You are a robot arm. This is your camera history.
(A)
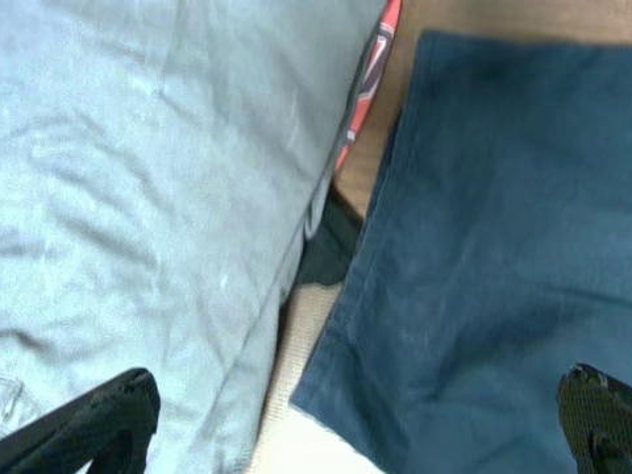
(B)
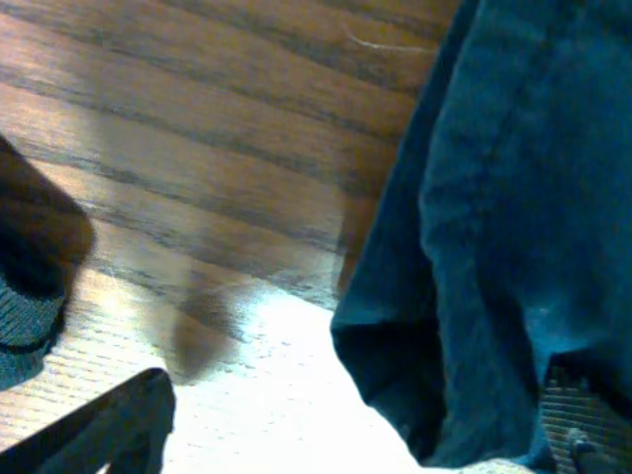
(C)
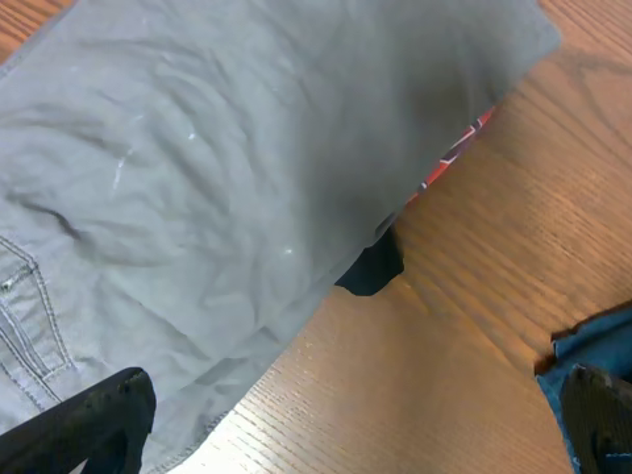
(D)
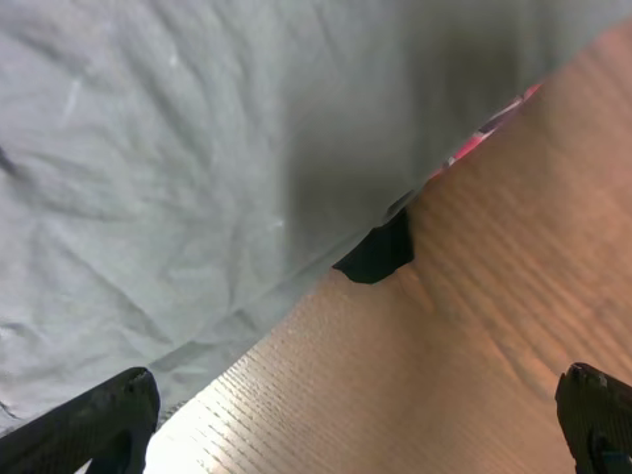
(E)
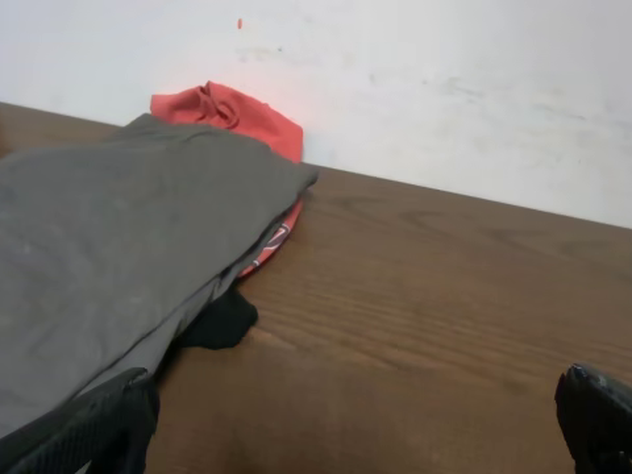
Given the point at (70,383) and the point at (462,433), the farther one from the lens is the point at (462,433).
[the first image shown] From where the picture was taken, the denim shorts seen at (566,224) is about 0.24 m away.
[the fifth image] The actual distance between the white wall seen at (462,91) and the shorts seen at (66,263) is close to 0.47 m.
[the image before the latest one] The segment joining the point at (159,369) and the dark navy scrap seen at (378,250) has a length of 0.13 m.
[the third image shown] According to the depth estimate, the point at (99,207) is 0.28 m from the camera.
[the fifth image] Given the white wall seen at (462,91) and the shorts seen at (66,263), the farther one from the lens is the white wall.
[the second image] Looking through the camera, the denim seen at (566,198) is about 0.07 m away.
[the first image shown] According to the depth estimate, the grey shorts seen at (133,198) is 0.27 m from the camera.
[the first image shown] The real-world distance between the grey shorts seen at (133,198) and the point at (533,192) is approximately 0.24 m.
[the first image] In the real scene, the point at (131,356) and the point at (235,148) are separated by 0.14 m, point to point.
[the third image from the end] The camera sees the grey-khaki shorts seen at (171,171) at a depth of 0.29 m.
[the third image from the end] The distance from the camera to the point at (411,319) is 0.31 m.
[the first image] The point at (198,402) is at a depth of 0.26 m.
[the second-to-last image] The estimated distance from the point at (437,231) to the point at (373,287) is 0.06 m.
